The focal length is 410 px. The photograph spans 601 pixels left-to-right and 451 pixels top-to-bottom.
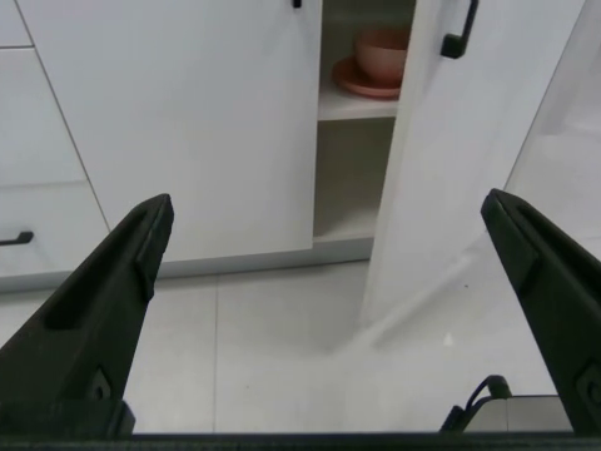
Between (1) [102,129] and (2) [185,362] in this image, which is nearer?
(1) [102,129]

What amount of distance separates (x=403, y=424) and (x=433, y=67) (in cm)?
56.7

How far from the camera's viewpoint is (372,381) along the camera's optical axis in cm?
74.6

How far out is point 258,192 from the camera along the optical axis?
28.64 inches

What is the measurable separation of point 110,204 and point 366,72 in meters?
0.508

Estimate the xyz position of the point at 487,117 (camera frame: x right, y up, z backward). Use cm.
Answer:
(26.9, 15.5, -58.9)

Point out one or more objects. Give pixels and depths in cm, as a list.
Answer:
- pink plate [363,84]: 72.0 cm
- pink bowl [381,50]: 68.9 cm

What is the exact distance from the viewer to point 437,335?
0.816 metres

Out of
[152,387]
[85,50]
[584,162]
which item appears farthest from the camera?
[584,162]

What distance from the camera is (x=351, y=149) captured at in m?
1.049

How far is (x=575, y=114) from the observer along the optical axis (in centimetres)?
150.6

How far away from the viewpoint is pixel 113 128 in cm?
62.7

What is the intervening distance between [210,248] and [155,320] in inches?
7.46

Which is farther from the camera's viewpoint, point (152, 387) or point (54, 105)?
point (152, 387)

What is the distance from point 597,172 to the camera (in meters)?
1.262

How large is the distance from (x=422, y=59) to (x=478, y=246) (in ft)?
2.191

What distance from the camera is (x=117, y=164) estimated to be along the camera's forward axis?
66.6cm

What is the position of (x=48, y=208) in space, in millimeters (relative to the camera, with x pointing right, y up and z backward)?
(-435, 29, -706)
